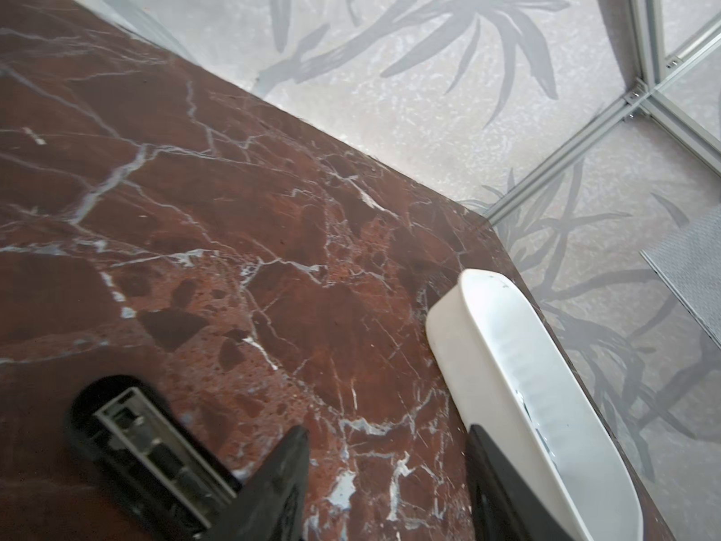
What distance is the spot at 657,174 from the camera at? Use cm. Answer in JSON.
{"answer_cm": 54.0}

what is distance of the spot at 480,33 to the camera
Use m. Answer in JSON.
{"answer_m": 0.410}

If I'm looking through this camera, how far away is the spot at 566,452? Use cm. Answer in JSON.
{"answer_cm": 32.0}

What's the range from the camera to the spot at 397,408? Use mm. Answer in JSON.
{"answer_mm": 238}

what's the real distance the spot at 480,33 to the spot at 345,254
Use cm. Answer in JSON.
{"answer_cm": 36.4}

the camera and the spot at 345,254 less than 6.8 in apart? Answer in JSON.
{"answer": false}

